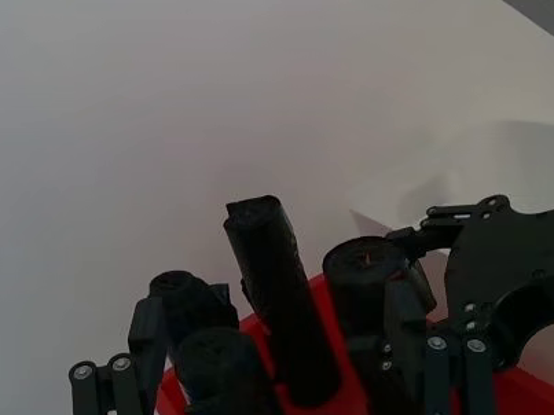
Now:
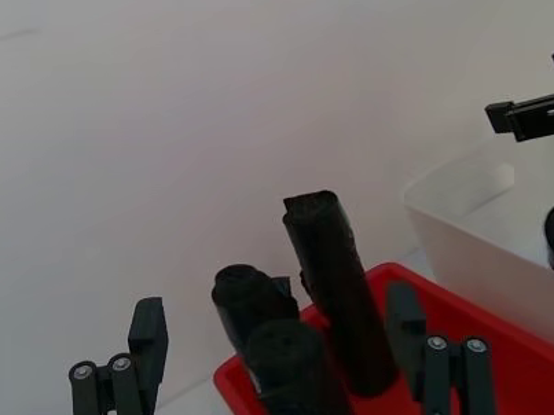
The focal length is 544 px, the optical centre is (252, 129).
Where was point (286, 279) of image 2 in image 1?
[225, 286]
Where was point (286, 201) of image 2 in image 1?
[229, 206]
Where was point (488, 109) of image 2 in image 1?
moved
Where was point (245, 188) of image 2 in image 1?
[187, 193]
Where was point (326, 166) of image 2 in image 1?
[272, 171]
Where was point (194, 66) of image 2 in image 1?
[136, 64]
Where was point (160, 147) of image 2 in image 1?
[98, 148]
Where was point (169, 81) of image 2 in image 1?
[109, 79]
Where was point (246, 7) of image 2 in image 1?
[192, 5]
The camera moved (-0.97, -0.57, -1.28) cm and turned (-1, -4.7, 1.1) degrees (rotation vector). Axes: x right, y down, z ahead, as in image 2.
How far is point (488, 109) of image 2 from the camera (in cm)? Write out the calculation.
Match in image 1: it moved, so can't triangulate
Depth ≈ 33.8 cm
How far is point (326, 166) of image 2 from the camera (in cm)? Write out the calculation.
Match in image 1: (272, 171)
Lens distortion: small
With the camera's turn undone = (272, 171) rotated by (1, 4.7, -1.1) degrees = (318, 161)
Shift in x = 318 − 326 = -8 px, too small to triangulate
Depth ≈ 53.0 cm
